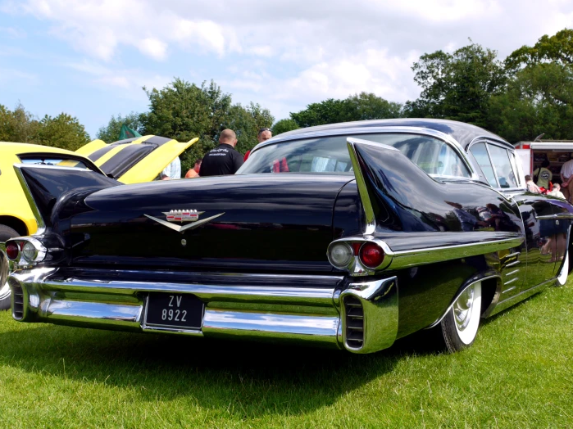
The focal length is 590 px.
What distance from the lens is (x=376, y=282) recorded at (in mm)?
2476

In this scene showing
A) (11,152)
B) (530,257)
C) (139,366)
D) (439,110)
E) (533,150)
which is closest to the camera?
(139,366)

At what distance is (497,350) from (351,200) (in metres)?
1.56

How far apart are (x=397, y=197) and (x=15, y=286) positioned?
2.13 meters

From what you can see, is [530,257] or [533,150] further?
[533,150]

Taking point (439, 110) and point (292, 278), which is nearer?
point (292, 278)

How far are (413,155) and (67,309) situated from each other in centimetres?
223

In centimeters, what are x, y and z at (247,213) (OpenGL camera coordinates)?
(-18, 1, -283)

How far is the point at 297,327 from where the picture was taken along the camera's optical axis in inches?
99.0

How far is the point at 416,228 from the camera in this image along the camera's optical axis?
2771mm

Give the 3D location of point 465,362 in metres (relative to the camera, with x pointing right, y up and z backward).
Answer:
(0.98, -0.81, -3.26)

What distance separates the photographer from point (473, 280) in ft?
10.7

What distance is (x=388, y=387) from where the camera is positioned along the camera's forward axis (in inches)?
113

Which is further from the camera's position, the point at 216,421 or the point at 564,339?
the point at 564,339

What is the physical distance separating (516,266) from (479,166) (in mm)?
746

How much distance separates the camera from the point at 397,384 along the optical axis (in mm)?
2921

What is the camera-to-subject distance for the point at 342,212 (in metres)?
2.67

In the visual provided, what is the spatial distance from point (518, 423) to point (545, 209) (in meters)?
2.76

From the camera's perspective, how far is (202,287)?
274 centimetres

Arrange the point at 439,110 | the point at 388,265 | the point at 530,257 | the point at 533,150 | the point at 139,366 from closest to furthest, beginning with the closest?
1. the point at 388,265
2. the point at 139,366
3. the point at 530,257
4. the point at 533,150
5. the point at 439,110

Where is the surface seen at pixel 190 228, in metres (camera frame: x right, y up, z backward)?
(-0.47, -0.07, -2.93)

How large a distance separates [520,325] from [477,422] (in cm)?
201

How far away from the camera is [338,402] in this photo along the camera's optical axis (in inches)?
106
